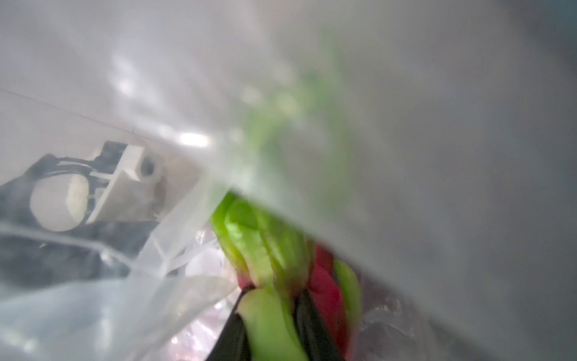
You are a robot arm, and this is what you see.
Between pixel (496, 276) and pixel (220, 338), the one closer to the camera is pixel (220, 338).
Pixel (496, 276) and pixel (233, 310) sit about 127 millimeters from each other.
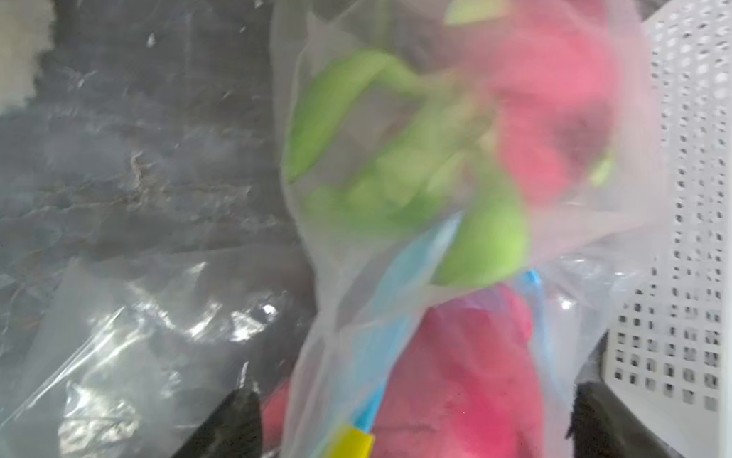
Between pixel (88, 11) and pixel (701, 285), the one closer to the camera is pixel (88, 11).
Pixel (98, 334) and pixel (685, 128) sit about 350 millimeters from each other.
